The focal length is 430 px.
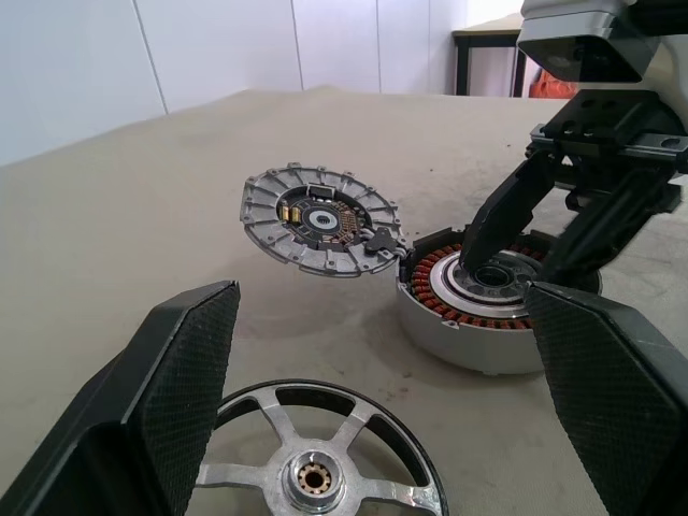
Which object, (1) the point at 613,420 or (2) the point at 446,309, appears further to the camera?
(2) the point at 446,309

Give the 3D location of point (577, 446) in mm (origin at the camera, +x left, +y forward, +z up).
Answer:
(-44, 80, -35)

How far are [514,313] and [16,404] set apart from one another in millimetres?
221

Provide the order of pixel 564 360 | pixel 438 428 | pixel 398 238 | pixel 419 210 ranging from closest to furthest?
1. pixel 564 360
2. pixel 438 428
3. pixel 398 238
4. pixel 419 210

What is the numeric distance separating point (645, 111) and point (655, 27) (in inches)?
1.41

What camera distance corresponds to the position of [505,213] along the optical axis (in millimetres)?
210

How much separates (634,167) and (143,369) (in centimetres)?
19.6

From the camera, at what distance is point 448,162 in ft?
1.323

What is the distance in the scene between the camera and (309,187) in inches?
9.48

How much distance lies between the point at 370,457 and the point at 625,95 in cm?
18.4

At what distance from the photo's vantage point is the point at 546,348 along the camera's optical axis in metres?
0.092

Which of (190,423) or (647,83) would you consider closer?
(190,423)

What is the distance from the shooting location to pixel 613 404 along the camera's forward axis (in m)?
0.069

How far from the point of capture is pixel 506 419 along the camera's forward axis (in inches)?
6.33

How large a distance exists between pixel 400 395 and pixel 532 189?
122 millimetres

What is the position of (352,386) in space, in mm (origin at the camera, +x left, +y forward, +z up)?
(-3, 185, -55)

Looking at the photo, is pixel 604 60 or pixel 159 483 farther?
pixel 604 60

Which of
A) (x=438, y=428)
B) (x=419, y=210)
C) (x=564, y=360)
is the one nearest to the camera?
(x=564, y=360)

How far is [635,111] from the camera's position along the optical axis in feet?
0.578

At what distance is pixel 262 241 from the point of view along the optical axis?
0.201 metres

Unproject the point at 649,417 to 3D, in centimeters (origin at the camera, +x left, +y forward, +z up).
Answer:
(-4.4, 6.2, -2.3)

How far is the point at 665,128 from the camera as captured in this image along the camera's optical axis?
0.175 m
